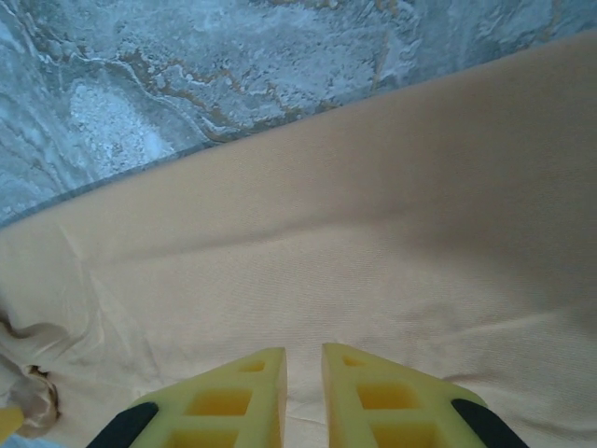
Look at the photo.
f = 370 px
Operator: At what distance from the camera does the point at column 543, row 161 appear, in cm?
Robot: Maybe 9.3 centimeters.
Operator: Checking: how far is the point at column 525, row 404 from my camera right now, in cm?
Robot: I'd estimate 11.2 centimeters.
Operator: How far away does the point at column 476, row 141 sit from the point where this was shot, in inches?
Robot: The point at column 476, row 141 sits about 3.9 inches away.
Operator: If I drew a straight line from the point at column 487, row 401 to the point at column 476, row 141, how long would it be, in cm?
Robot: About 8.4 centimeters apart.
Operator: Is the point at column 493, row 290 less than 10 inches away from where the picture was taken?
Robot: yes
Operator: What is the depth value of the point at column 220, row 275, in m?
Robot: 0.167 meters.
